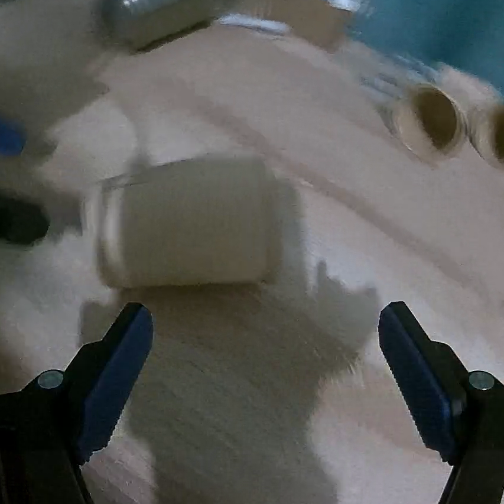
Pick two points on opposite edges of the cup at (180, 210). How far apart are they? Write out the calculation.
Actual size ~ 5.7 cm
Edges: (178, 160), (184, 287)
Size in the image = sqrt((184 - 178)**2 + (287 - 160)**2) = 127 px
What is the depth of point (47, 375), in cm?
6.9
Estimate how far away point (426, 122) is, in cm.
35.3
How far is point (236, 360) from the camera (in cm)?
17.3
